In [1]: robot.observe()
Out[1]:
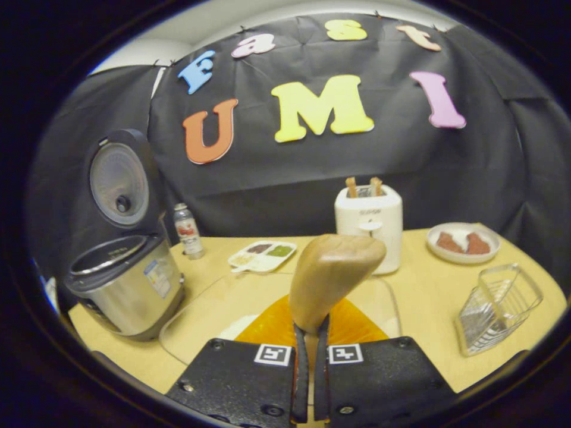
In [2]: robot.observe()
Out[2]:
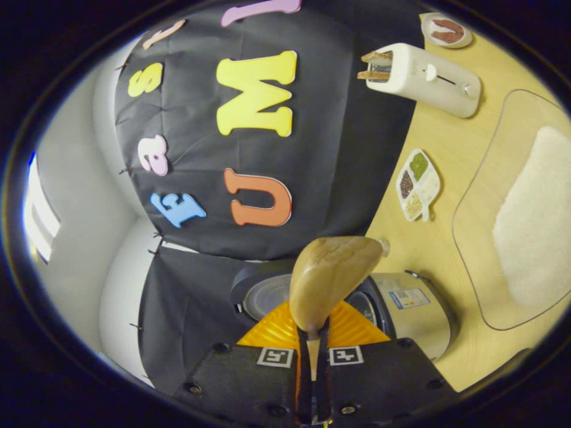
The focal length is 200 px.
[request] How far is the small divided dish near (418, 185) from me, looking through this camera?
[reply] 40.3 centimeters
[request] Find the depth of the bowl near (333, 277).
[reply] 8.1 centimeters
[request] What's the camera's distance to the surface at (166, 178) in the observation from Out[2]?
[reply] 85.6 centimeters
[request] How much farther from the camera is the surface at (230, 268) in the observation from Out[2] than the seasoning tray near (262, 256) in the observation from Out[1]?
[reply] 54.9 centimeters
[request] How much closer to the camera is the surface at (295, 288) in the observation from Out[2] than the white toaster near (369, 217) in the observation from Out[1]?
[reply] 21.9 centimeters
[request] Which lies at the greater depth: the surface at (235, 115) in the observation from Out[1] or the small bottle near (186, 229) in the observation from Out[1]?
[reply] The surface at (235, 115) in the observation from Out[1]
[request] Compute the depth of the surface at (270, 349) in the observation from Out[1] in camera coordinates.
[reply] 6.4 centimeters
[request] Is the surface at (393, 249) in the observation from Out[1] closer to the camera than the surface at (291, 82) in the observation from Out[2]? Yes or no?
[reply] Yes
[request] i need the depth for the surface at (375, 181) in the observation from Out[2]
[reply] 64.9 centimeters
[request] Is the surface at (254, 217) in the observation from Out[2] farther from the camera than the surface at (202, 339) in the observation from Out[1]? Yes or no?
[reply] Yes
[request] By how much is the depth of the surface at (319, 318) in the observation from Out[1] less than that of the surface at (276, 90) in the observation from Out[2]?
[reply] 42.3 centimeters
